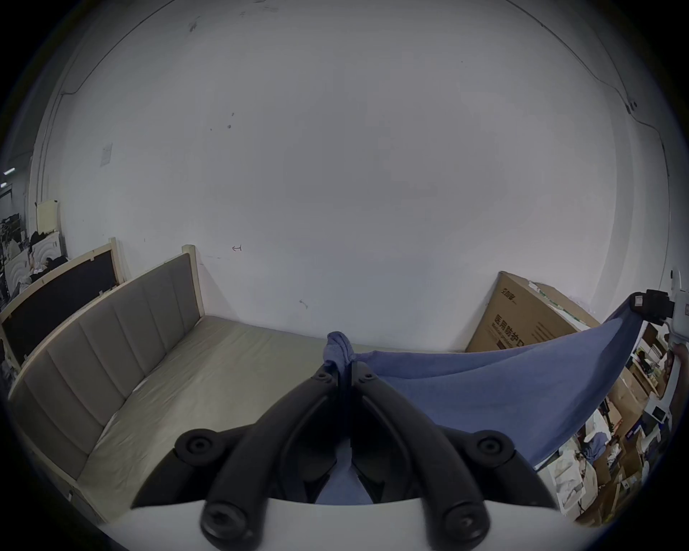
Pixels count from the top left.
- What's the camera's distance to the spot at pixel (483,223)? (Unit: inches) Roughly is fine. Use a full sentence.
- Seen from the camera, the spot at pixel (483,223) lies at a depth of 29 in.
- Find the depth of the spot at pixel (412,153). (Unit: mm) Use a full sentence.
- The spot at pixel (412,153) lies at roughly 660 mm from the camera.
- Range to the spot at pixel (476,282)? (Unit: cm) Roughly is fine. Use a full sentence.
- The spot at pixel (476,282) appears at a camera distance of 84 cm.
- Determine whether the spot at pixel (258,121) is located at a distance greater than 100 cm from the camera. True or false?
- False
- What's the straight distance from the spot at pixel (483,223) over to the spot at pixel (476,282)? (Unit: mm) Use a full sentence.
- A straight line from the spot at pixel (483,223) to the spot at pixel (476,282) would be 279 mm long.
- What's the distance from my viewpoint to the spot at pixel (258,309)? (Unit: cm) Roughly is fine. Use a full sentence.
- The distance from the camera to the spot at pixel (258,309) is 95 cm.
